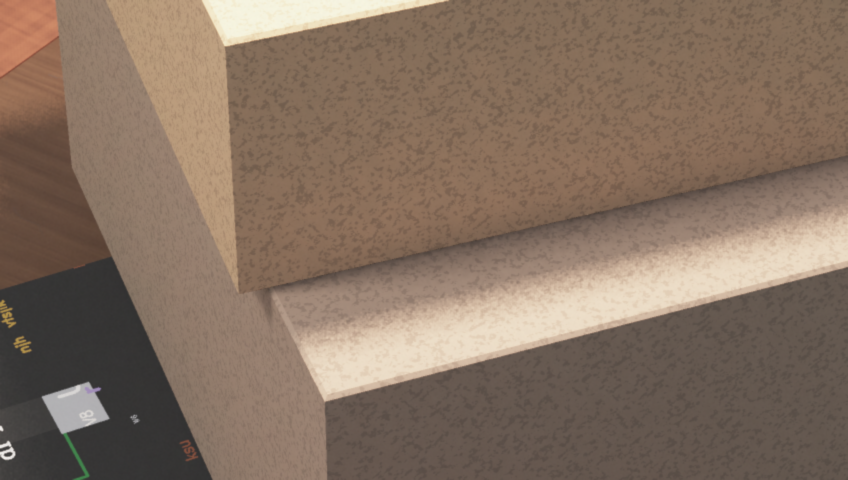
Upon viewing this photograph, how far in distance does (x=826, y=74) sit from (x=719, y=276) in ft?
0.146

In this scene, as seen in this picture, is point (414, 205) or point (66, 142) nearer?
point (414, 205)

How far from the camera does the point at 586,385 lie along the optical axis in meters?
0.544

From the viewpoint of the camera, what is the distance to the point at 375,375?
52.6 cm

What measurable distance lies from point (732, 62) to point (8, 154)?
0.257m

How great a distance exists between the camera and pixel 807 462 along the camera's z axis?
0.581m

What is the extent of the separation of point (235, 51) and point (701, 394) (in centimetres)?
11.6

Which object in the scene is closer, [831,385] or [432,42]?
[432,42]

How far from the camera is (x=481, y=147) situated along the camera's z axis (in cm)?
53.9

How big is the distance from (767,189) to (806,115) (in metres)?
0.016

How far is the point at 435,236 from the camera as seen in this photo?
0.549 metres

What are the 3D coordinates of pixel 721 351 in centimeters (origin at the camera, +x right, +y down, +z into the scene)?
(5.5, 2.1, 55.2)

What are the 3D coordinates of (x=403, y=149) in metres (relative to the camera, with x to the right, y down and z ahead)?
(-0.004, -0.016, 0.533)

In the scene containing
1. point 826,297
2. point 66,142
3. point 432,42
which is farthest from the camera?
point 66,142

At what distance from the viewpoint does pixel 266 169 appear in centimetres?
52.5

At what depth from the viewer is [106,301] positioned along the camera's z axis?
0.687 meters

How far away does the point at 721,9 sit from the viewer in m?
0.537

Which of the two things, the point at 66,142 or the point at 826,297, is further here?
the point at 66,142

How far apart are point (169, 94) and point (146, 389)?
0.388ft

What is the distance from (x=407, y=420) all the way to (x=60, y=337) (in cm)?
16.6

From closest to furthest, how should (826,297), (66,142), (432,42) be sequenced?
(432,42)
(826,297)
(66,142)

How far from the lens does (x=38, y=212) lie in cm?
72.9

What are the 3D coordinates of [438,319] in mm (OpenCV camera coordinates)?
(3, 14, 537)
